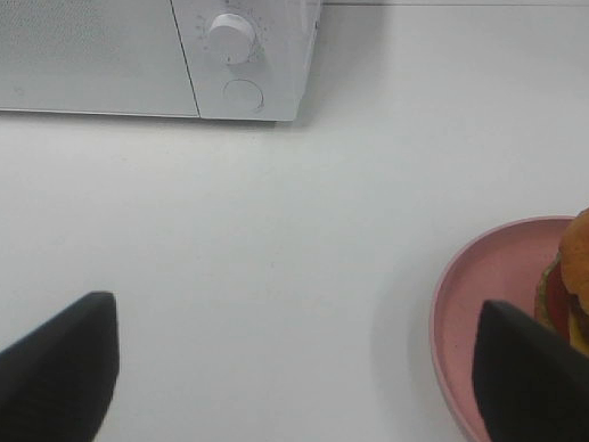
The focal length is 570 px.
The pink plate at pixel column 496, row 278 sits 392 millimetres from the camera.
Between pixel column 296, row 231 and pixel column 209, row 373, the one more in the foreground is pixel column 209, row 373.
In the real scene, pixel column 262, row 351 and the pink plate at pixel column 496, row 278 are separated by 166 millimetres, point to point.
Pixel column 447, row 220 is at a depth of 443 millimetres.
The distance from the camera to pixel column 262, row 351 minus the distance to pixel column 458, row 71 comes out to -171 millimetres.
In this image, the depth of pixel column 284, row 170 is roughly 502 millimetres.
